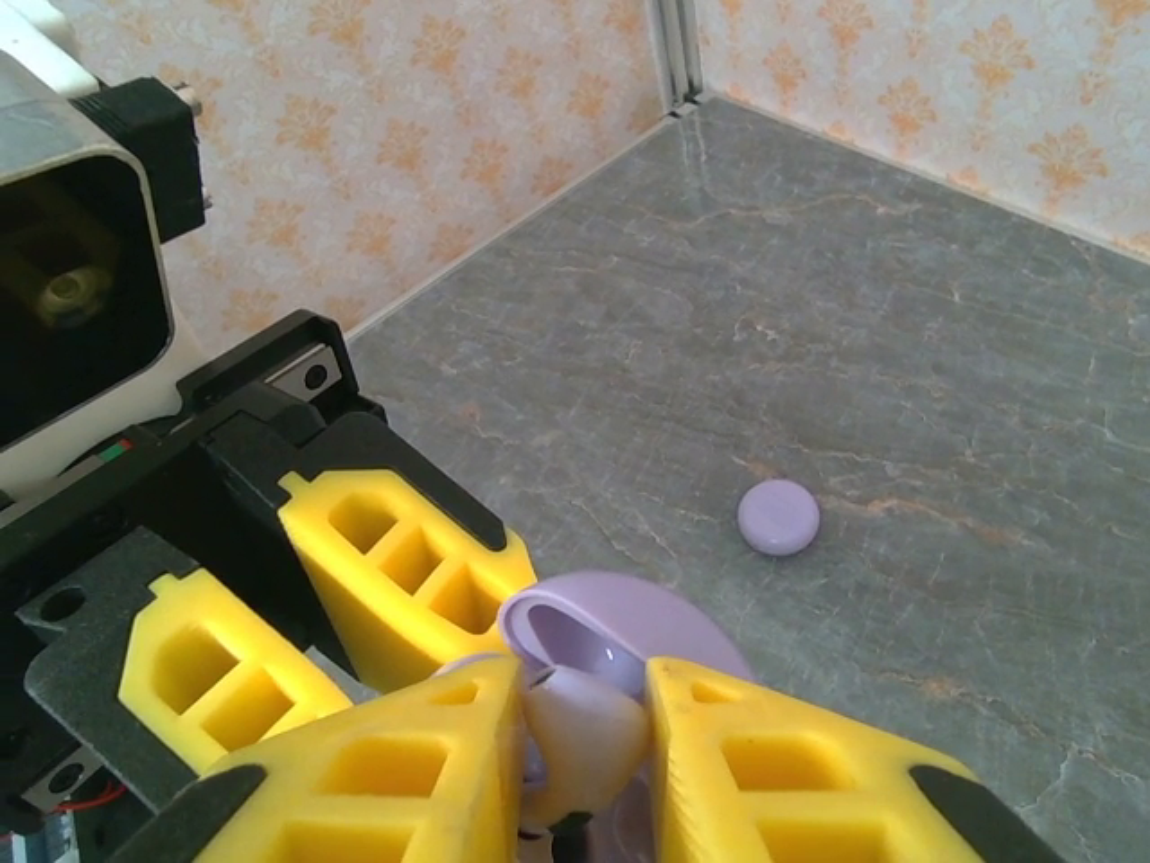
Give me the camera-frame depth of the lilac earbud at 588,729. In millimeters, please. about 83 mm
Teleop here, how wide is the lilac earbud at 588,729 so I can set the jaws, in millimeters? about 14 mm
